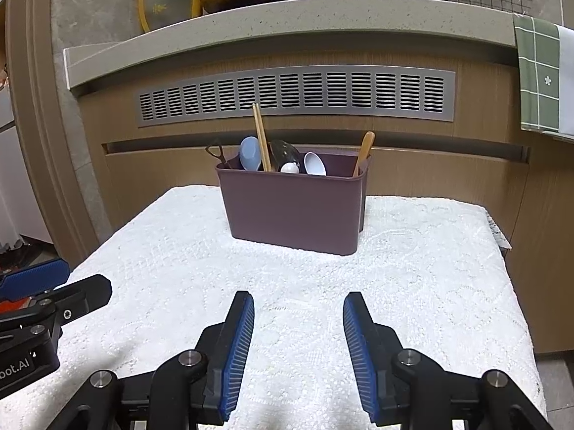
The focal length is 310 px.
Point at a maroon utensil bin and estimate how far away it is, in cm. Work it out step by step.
Pixel: (292, 210)
Opposite edges: (221, 192), (364, 205)
Size in pixels = √((364 - 221)² + (205 - 192)²) = 144 px
Physical size ≈ 18.1 cm
Distance from the camera = focal length × physical size / size in pixels = 310 × 18.1 / 144 = 39.0 cm
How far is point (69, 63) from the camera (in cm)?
48.8
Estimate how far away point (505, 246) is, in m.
0.45
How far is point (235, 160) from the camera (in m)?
0.41
